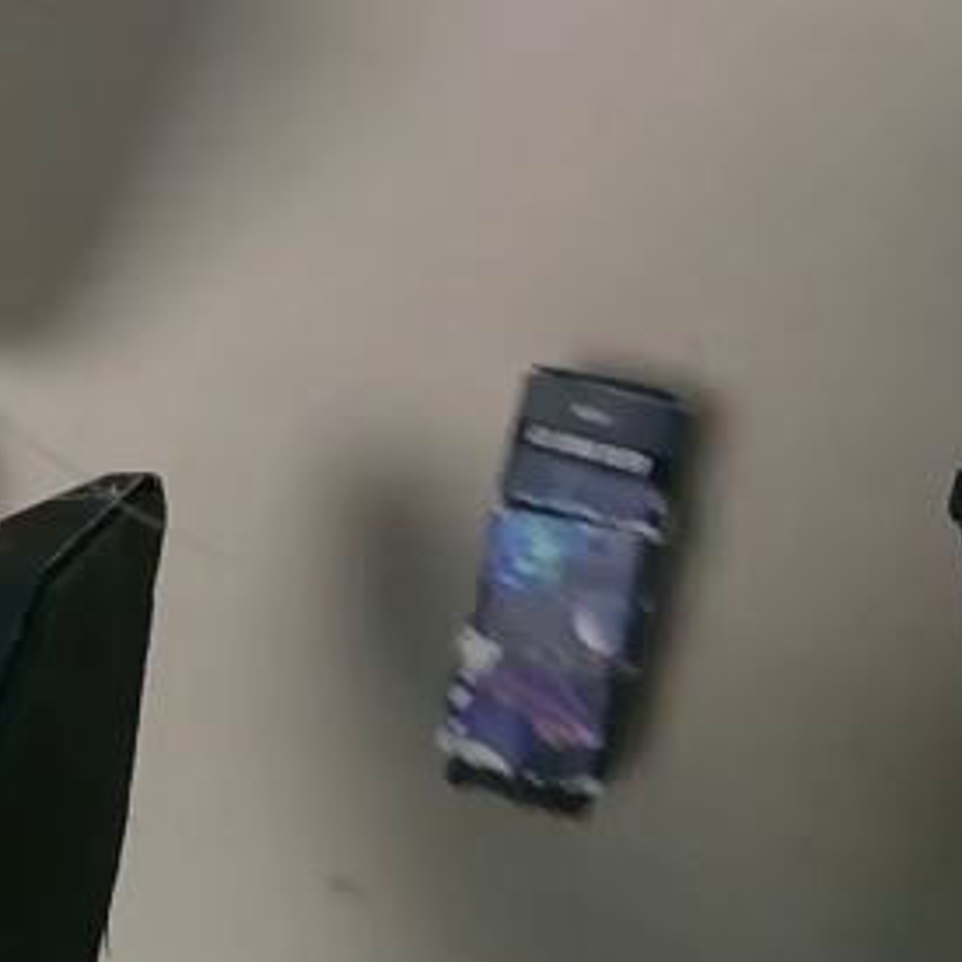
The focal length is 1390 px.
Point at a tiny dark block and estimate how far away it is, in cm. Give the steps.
Location: (571, 589)
Opposite edges: (521, 803), (627, 379)
Size in the image = sqrt((627 - 521)^2 + (803 - 379)^2) = 437 px
Real size: about 4.3 cm
Distance = focal length * real size / size in the image = 1390 * 4.3 / 437 = 13.7 cm
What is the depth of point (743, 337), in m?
0.149
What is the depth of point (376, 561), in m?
0.153
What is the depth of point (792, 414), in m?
0.147
